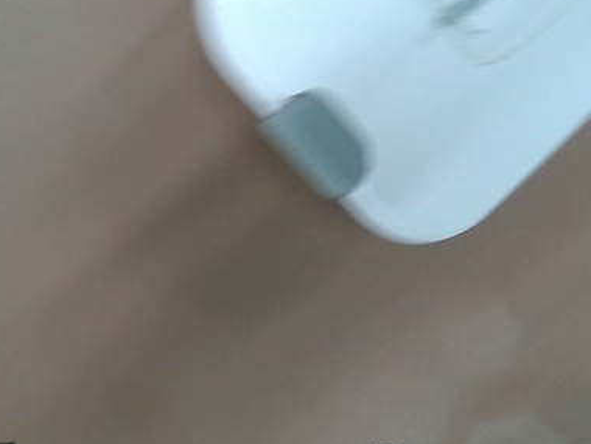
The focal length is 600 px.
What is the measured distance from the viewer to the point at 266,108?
33.8 cm

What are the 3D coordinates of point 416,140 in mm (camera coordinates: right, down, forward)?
(71, -48, 368)

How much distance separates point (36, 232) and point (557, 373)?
0.557 m

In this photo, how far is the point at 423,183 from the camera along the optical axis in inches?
14.88

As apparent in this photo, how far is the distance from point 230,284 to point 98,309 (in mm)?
114

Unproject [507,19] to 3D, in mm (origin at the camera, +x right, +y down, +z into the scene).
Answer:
(122, -117, 363)

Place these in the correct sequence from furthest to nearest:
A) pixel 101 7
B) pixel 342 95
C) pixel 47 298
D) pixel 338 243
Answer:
1. pixel 338 243
2. pixel 47 298
3. pixel 101 7
4. pixel 342 95

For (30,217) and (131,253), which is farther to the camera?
(131,253)

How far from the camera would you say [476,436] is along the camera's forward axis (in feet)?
2.202

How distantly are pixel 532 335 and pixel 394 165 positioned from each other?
0.372 metres

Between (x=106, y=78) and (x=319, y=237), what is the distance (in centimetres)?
22.2

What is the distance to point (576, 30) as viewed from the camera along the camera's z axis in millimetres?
376

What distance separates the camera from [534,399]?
0.680 metres

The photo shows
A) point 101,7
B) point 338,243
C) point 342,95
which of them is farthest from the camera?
point 338,243

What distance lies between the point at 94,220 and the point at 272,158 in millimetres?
153

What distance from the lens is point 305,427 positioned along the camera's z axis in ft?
1.953

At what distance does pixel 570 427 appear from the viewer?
71.2 cm

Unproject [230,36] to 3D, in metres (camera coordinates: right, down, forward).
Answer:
(-0.035, -0.098, 0.318)

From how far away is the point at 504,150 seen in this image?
38.9 centimetres

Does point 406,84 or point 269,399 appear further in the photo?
point 269,399

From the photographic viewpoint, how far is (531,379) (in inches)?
26.34

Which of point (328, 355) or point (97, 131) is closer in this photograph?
point (97, 131)

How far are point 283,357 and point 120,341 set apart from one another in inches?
5.97
